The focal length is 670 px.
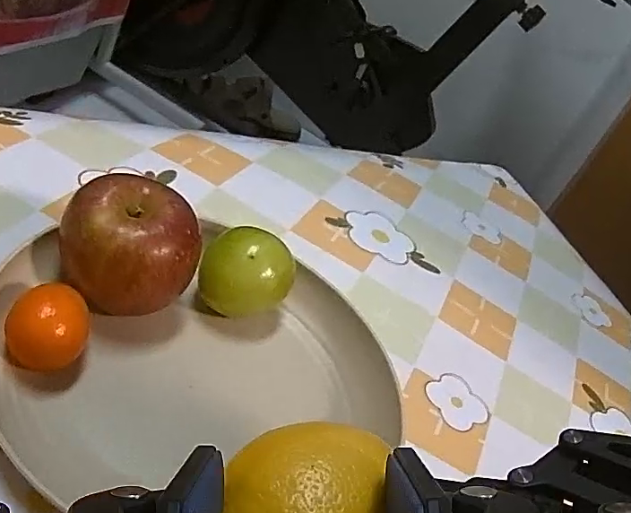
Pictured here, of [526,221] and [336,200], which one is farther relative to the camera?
[526,221]

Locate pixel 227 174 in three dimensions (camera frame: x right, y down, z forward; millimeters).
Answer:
(-60, -57, 458)

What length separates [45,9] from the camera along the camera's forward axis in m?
1.04

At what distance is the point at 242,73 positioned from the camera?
148.3 cm

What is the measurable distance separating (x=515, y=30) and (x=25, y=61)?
3.314 feet

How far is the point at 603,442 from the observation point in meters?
0.21

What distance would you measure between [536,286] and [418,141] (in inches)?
33.23

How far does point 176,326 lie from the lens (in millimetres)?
323

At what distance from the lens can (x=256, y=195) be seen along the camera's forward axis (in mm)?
453

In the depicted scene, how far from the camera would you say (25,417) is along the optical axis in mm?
248

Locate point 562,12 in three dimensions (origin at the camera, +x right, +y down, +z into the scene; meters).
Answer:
(0.532, -0.534, 1.319)

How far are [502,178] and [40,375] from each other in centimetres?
53.2

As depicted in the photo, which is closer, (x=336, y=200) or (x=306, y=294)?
(x=306, y=294)

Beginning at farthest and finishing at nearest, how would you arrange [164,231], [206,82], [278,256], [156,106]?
[206,82] > [156,106] > [278,256] > [164,231]

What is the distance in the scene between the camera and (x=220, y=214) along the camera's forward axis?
16.45 inches

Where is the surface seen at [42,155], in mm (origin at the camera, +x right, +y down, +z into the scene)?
(-168, -64, 390)

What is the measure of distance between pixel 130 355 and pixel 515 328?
0.916ft

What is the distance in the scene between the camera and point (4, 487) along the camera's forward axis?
228 mm

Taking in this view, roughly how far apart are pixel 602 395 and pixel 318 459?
1.186 feet

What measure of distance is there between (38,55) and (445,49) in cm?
73.9

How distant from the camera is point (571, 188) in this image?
2.928ft

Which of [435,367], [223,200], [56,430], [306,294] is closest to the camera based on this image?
[56,430]
